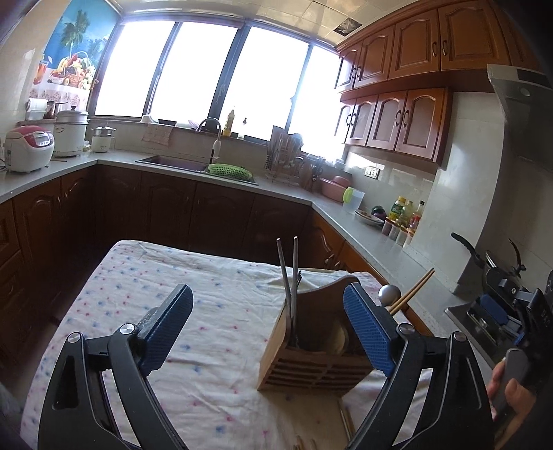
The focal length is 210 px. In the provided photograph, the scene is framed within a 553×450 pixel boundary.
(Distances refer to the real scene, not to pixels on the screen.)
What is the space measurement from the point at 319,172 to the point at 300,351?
1.561 m

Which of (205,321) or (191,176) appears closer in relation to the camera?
(205,321)

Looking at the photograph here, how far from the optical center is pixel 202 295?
0.396 meters

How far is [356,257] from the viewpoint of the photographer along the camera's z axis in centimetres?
80.7

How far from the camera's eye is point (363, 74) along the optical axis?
1110 millimetres

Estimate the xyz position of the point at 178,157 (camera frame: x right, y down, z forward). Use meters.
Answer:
(-0.707, -0.561, 1.558)

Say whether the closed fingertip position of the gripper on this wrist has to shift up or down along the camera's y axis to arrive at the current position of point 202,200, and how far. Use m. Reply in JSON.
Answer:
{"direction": "up", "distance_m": 0.193}

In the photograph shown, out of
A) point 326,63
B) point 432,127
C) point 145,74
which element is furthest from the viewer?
point 326,63

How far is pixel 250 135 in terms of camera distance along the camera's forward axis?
1.770 meters

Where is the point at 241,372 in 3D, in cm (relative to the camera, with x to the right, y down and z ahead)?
(-3.7, 21.4, 26.1)

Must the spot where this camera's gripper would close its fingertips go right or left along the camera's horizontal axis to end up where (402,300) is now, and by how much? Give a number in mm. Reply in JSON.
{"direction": "right", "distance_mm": 183}

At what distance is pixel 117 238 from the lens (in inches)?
47.01

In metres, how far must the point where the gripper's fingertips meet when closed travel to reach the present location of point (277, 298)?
0.345

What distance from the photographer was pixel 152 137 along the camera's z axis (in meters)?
1.458

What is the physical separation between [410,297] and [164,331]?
0.922 feet

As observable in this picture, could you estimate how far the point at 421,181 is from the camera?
3.448ft

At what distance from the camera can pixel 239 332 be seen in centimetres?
33.6

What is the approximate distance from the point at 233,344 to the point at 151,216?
112.5cm

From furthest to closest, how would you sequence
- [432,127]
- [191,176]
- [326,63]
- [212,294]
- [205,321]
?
[326,63] > [191,176] > [432,127] > [212,294] > [205,321]

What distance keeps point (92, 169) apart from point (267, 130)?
1.452 metres

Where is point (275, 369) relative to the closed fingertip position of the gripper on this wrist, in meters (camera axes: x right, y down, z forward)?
(0.011, 0.135, 0.085)

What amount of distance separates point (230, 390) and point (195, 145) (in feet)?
5.461

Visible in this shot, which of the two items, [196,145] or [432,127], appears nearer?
[432,127]

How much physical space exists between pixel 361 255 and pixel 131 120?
6.778 feet

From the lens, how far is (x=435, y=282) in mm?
627

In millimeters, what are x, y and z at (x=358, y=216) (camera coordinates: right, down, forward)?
(560, -64, 1217)

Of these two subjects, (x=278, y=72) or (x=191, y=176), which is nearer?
(x=191, y=176)
